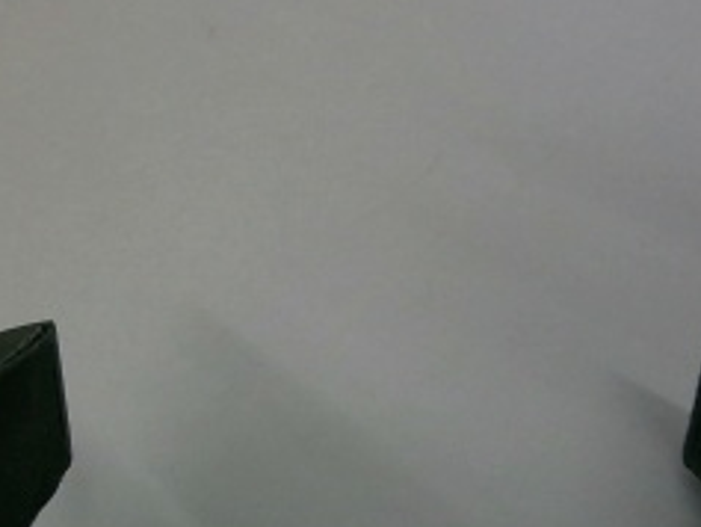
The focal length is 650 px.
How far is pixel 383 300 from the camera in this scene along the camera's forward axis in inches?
5.52

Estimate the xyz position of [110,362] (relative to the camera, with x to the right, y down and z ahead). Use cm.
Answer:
(-5.5, 2.3, 14.3)

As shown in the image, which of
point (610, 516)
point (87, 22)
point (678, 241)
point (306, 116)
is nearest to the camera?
point (610, 516)

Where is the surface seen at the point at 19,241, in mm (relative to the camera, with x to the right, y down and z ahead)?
(-85, -6, 161)

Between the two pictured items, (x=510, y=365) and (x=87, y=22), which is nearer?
(x=510, y=365)

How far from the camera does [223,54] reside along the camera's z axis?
0.595 feet

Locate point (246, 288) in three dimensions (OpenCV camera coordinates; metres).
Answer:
(-0.024, 0.006, 0.146)

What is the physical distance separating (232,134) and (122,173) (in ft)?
0.100

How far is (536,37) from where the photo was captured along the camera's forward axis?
0.555ft

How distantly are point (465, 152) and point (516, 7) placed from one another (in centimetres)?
4.9

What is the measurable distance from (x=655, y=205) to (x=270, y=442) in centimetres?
9.6

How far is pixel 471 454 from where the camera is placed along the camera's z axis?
0.405ft

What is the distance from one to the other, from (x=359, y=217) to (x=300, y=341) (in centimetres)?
3.3

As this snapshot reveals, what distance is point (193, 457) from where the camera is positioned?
0.428ft

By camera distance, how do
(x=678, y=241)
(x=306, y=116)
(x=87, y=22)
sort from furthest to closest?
(x=87, y=22), (x=306, y=116), (x=678, y=241)

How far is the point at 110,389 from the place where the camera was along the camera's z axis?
140 millimetres

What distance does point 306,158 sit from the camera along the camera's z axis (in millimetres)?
160

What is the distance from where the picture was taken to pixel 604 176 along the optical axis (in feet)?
0.481

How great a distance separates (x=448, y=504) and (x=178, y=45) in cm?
14.3

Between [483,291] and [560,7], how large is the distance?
8.5 cm

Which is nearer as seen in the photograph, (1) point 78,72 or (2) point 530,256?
(2) point 530,256

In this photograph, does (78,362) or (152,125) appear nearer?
(78,362)

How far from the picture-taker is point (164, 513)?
12.6cm
